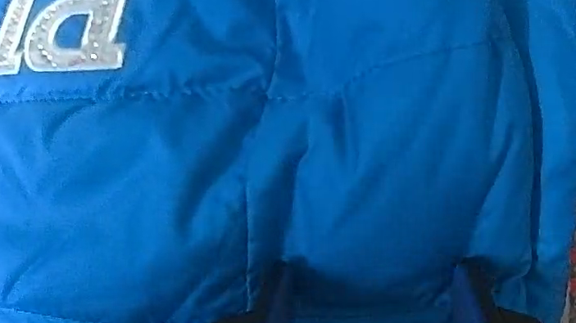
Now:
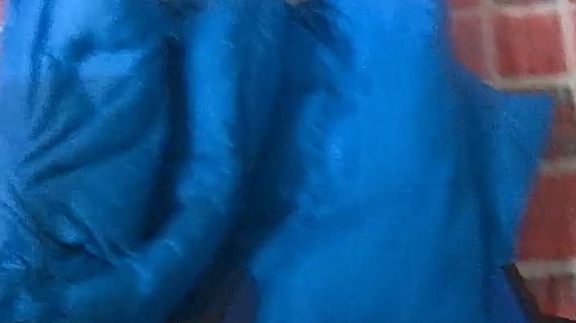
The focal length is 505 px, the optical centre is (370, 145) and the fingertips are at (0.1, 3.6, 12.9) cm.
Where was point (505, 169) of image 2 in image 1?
[564, 35]
